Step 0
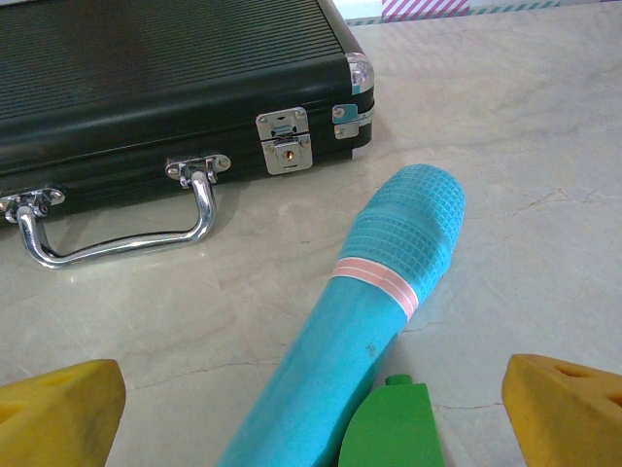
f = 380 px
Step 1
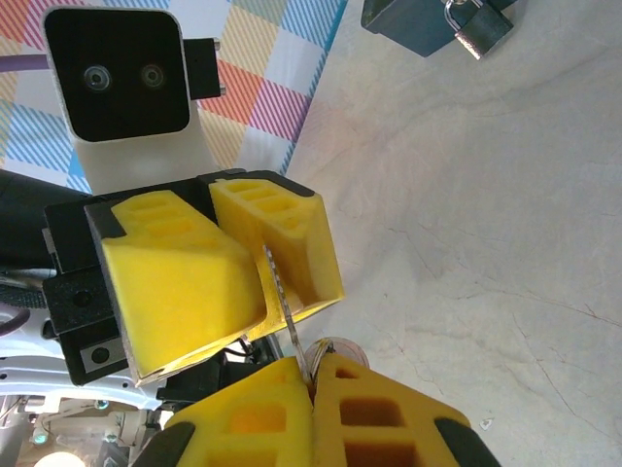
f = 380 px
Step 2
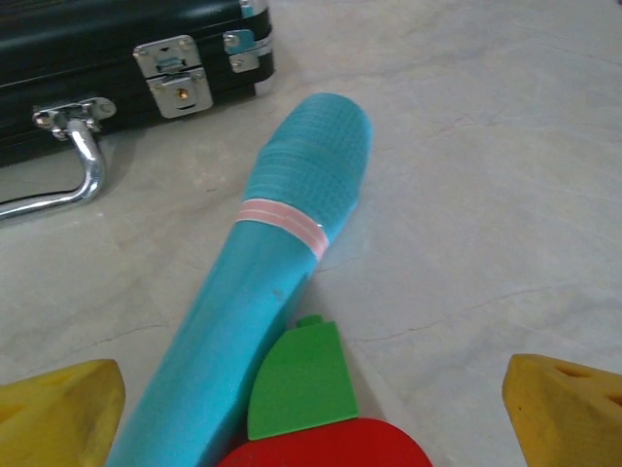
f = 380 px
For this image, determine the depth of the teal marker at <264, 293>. Approximately 124 mm
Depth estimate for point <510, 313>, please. Approximately 153 mm
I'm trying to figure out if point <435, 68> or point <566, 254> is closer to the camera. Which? Point <566, 254>
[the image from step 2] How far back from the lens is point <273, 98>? Approximately 224 mm
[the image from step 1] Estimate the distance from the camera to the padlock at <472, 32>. Approximately 291 mm
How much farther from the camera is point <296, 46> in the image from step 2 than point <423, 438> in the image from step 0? 134 mm
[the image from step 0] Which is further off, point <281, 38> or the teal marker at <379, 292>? Point <281, 38>
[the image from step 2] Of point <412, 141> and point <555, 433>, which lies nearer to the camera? Point <555, 433>
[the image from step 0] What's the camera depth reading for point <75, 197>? Approximately 215 mm
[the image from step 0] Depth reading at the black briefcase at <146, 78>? Approximately 205 mm
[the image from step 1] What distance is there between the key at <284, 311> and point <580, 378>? Approximately 191 mm
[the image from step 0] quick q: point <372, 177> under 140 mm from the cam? No
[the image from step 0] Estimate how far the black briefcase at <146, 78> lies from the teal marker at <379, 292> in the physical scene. Approximately 168 mm
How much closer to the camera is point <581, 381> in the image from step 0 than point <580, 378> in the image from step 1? 119 mm
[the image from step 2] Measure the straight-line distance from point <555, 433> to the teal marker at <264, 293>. Approximately 83 mm
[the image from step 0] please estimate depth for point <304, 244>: Approximately 207 mm
